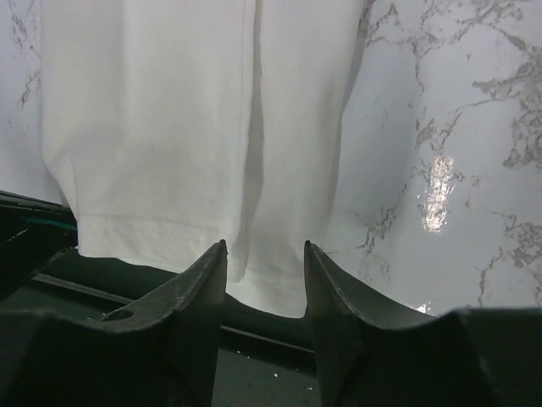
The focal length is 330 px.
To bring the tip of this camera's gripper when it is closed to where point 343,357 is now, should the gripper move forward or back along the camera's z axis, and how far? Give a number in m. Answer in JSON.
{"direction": "back", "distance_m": 0.075}

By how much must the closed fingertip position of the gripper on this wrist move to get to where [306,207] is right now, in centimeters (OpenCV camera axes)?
(2.1, -1.9, 1.6)

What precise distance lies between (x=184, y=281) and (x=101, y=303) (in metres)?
0.162

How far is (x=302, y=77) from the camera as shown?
0.154 metres

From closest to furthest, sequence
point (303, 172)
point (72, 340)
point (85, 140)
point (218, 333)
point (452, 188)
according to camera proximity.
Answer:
point (72, 340) < point (218, 333) < point (452, 188) < point (303, 172) < point (85, 140)

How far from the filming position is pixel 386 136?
0.148m

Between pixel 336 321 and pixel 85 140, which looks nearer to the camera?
pixel 336 321

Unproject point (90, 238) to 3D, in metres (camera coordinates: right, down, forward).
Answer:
(-0.104, 0.020, 0.191)

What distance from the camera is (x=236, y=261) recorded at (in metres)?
0.179

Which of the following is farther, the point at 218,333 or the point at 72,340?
the point at 218,333

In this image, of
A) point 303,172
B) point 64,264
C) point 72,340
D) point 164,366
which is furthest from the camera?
point 64,264

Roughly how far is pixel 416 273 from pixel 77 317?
0.735 ft

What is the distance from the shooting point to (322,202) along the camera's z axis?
0.532 ft

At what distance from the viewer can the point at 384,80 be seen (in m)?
0.144

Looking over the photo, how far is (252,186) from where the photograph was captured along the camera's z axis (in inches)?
6.76

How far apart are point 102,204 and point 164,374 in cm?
15.1

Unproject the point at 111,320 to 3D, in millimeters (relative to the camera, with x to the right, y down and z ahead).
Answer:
(-33, 24, 68)

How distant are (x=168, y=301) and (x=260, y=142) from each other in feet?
0.335

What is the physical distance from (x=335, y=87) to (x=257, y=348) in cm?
14.6

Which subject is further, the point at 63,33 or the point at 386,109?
the point at 63,33

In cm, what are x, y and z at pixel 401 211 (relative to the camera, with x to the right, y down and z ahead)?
(6.1, 0.3, 15.1)

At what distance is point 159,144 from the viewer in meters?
0.179

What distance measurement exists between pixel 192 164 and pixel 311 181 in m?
0.064

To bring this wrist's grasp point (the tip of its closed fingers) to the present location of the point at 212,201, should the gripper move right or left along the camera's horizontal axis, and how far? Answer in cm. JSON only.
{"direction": "left", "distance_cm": 2.9}

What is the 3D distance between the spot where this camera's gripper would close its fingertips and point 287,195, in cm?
3.3

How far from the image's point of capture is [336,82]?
0.150 meters

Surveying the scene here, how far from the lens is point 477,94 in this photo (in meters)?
0.134
